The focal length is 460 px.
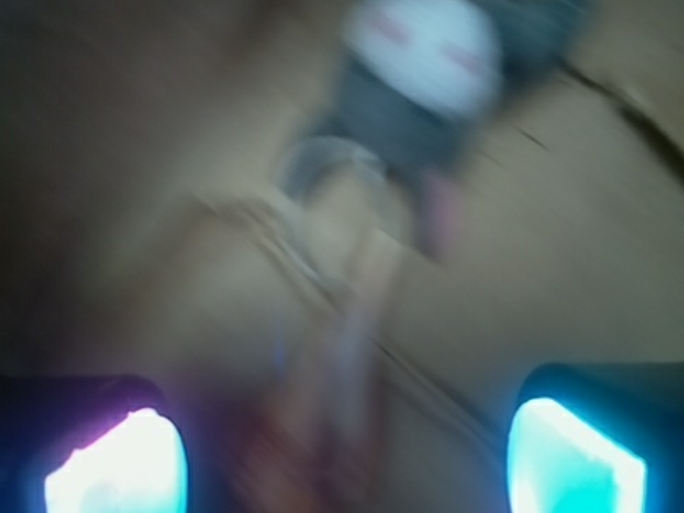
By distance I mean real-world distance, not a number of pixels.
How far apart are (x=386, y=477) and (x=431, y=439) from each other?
0.016m

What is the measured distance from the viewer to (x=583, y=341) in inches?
4.95

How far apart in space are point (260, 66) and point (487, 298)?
0.097m

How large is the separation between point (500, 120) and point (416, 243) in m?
0.044

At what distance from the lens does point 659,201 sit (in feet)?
0.430

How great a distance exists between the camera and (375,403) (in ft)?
0.427

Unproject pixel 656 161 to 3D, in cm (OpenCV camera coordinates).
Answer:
(9.2, -2.8, 13.2)

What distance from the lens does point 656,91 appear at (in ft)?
0.437

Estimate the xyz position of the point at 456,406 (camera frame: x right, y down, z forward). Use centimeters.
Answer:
(3.2, 4.2, 12.9)

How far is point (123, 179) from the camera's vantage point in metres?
0.139

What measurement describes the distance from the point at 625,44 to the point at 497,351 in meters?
0.101

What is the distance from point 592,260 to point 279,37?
4.50 inches

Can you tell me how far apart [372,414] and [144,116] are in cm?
11.3

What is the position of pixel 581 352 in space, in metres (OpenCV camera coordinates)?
(0.065, 0.026, 0.125)

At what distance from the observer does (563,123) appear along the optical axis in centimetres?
13.4

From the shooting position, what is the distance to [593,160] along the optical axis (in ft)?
0.436

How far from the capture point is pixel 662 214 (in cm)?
13.1

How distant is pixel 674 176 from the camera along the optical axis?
13.1 centimetres
